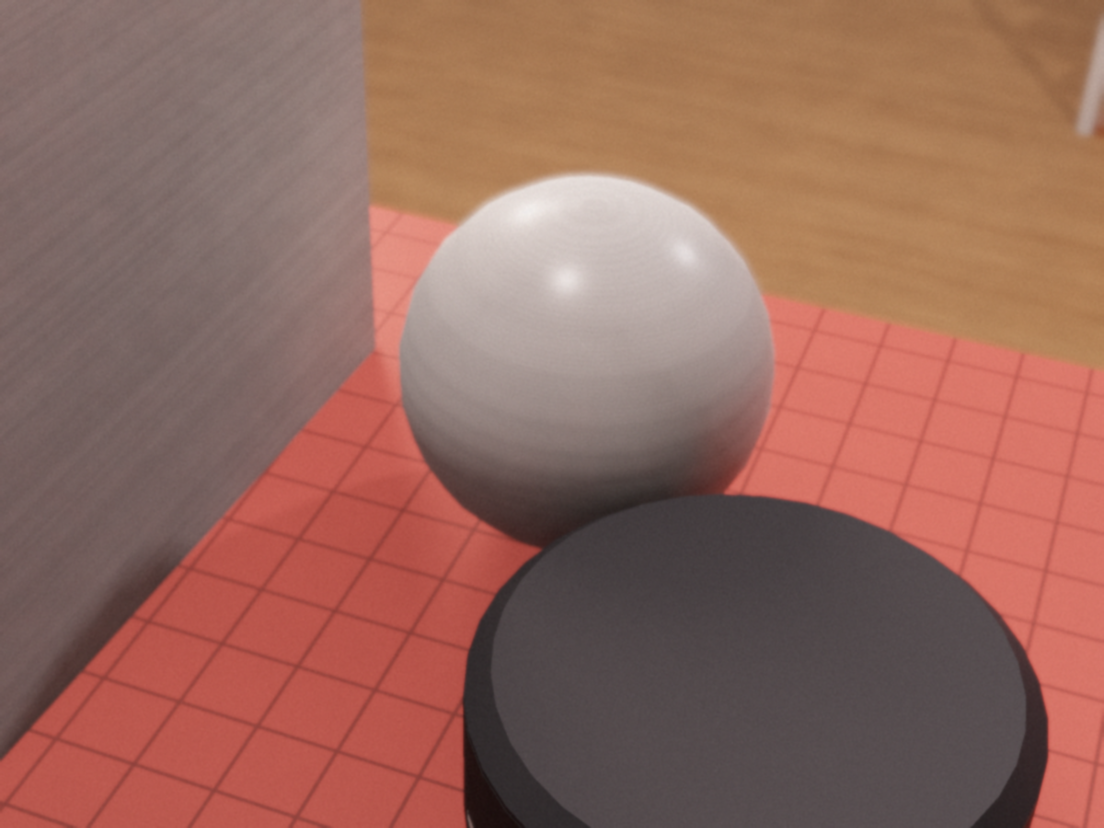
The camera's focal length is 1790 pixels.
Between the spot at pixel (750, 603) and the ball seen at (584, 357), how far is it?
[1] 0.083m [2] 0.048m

2

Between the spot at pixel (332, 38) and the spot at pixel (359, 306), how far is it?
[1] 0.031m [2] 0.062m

2

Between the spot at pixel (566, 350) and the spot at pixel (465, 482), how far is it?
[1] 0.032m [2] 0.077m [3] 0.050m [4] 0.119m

1

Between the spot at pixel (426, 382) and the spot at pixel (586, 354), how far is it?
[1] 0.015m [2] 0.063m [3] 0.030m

3

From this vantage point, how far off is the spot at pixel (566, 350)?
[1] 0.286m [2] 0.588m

1

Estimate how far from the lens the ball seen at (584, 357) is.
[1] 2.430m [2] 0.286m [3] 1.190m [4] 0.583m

2

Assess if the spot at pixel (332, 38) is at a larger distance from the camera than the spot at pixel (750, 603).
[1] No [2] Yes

2

